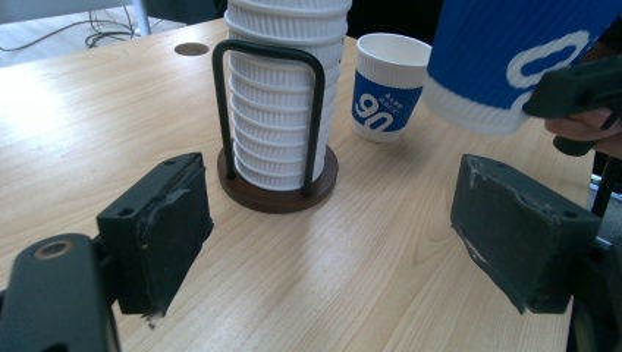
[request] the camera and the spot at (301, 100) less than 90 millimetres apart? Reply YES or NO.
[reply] NO
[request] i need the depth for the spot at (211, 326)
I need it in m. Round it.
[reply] approximately 0.19 metres
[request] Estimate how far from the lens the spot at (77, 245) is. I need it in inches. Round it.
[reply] approximately 3 inches
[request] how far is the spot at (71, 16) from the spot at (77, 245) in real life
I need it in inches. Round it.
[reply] approximately 107 inches
